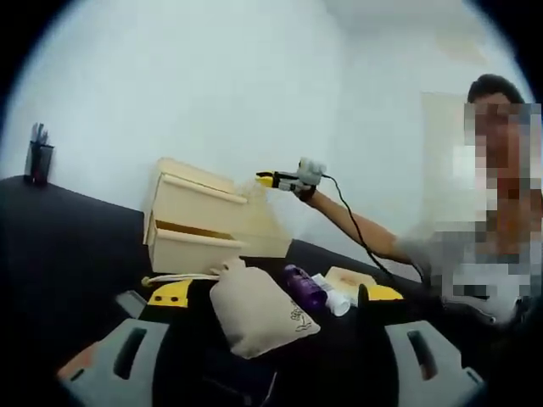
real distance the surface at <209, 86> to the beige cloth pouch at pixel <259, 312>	59.3 centimeters.
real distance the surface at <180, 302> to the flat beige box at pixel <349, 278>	34.9 centimeters.
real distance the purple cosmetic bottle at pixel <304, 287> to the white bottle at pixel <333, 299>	4.7 centimeters.
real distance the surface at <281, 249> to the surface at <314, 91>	76.3 centimeters.
